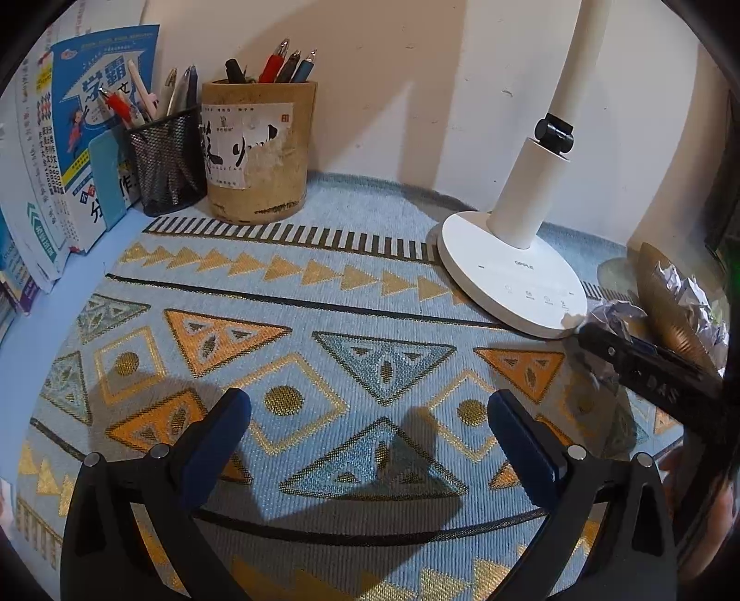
> Is the spot at pixel (178,275) nearer the camera than the spot at pixel (341,198), or is it the reverse?
The spot at pixel (178,275)
> From the viewpoint of this shot, is the spot at pixel (370,178) under 64 cm away?
Yes
> Q: distance between the spot at pixel (178,275) and the spot at pixel (228,140), in cm?
Around 10.4 cm
> how far between the spot at pixel (445,407) and the spot at pixel (529,358)
(Unit: cm)
Around 8.0 cm
